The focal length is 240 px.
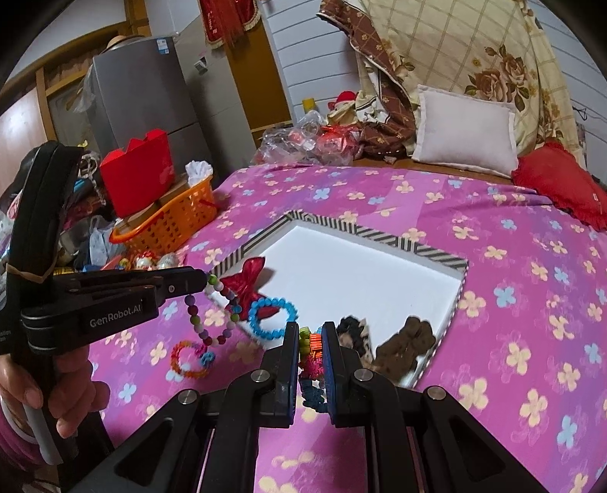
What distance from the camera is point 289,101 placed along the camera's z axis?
3.752ft

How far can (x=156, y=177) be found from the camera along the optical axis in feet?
1.629

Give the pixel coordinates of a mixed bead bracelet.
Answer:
(199,315)

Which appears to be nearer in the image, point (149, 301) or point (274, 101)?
point (149, 301)

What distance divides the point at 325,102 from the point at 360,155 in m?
0.444

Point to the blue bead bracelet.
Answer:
(273, 317)

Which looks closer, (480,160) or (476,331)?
(476,331)

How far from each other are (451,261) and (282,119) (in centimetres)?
126.8

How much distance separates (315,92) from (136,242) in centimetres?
107.7

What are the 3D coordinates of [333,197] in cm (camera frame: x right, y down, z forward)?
(7.0, -11.7, 55.4)

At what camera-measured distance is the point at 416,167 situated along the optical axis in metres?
0.722

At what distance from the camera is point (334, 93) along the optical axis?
99.6cm

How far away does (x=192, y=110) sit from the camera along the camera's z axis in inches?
46.99

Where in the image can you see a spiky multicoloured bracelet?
(310, 365)

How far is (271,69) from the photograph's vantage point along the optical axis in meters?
1.043

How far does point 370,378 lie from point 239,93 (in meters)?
1.612

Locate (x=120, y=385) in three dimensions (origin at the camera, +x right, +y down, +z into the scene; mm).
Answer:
(-296, 212, 243)

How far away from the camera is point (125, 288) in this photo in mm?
106

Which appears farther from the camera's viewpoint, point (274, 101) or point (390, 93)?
point (274, 101)

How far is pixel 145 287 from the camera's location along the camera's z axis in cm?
11.1
